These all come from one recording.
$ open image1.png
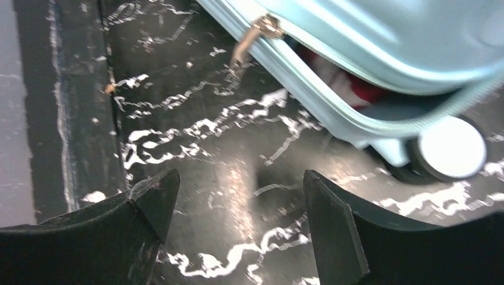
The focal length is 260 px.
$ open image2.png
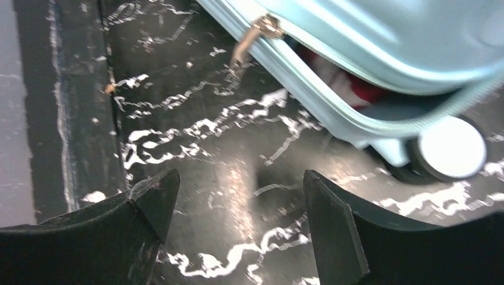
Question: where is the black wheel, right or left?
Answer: Right

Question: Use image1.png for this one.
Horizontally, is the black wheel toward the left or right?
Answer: Right

